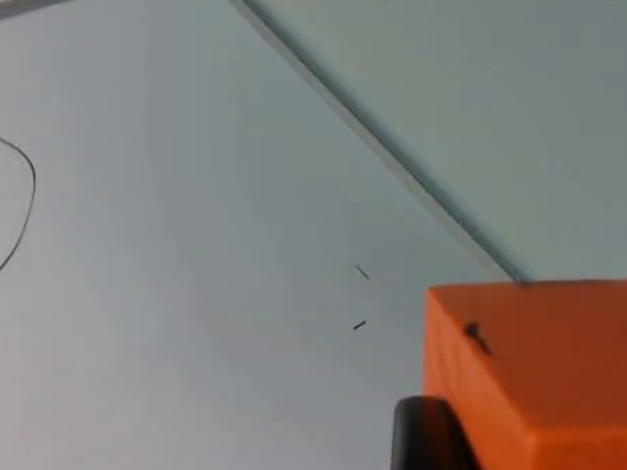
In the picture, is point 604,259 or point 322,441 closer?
point 322,441

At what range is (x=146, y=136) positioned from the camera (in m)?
0.59

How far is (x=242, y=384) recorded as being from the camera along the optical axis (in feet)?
1.63

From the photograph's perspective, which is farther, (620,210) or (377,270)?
(620,210)

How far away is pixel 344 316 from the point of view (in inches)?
21.16

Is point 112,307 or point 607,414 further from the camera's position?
point 112,307

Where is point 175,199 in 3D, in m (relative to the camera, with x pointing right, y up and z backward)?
(-0.092, 0.023, -0.561)

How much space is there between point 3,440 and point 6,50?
29.2 centimetres

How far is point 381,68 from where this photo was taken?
694mm

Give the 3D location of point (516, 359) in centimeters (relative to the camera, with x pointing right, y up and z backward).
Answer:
(2.3, -1.4, -9.6)

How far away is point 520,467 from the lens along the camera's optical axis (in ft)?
0.28

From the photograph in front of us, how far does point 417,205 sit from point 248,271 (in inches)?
5.56

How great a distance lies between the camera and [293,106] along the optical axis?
63.8 cm

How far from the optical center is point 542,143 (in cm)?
68.2

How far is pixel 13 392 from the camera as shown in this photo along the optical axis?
46.4 centimetres

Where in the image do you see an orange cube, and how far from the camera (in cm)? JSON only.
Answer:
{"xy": [593, 379], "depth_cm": 9.1}

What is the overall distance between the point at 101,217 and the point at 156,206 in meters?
0.04

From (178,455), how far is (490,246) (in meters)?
0.27
